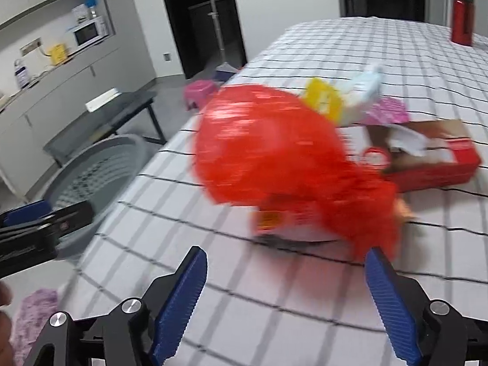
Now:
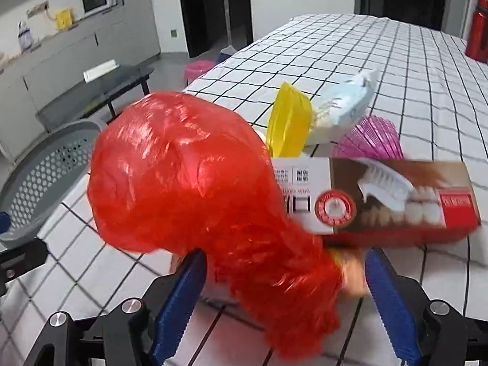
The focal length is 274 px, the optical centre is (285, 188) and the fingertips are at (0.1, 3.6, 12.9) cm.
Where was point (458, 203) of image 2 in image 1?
[463, 147]
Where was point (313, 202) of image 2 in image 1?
[359, 156]
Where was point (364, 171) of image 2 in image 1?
[389, 132]
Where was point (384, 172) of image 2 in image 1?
[404, 131]
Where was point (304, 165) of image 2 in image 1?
[346, 133]
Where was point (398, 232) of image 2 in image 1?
[423, 170]
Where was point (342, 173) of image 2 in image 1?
[374, 134]
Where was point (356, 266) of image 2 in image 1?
[398, 199]
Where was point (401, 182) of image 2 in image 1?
[418, 137]
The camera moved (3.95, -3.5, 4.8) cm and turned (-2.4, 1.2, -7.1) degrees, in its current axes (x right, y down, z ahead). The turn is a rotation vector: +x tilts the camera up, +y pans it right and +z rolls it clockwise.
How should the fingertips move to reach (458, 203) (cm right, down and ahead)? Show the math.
Same point in image 1: (463, 147)
Lens distortion: too large to triangulate
Estimated depth ≈ 15.4 cm
Right of the camera ≈ 11.3 cm
Down from the camera ≈ 1.0 cm
Offset = (right, down, depth) − fingertips = (11.3, 1.0, 15.4) − (0.1, 3.6, 12.9) = (11.2, -2.6, 2.5) cm
Between the fingers? no
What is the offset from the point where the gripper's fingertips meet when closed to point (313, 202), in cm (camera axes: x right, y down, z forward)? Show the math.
Same point in image 1: (359, 156)
Lens distortion: small
With the camera's turn undone = (359, 156) rotated by (2.4, -1.2, 7.1) degrees = (357, 154)
Shift in y = 154 − 202 = -48 px
Pixels from centre = 154 − 188 = -34 px
Depth = (focal length × move down − pixels from centre × move ahead) / shift = (274 × (-3.5) − (-34) × 4.8) / (-48) = (-959 − (-163.2)) / (-48) = -795.8 / (-48) = 16.6 cm
Right of the camera = (x − centre x) × depth / focal length = (313 − 285) × 16.6 / 274 = 1.7 cm
Down from the camera = (y − centre y) × depth / focal length = (202 − 188) × 16.6 / 274 = 0.8 cm
Offset = (right, down, depth) − fingertips = (1.7, 0.8, 16.6) − (0.1, 3.6, 12.9) = (1.6, -2.8, 3.7) cm
Between the fingers? no
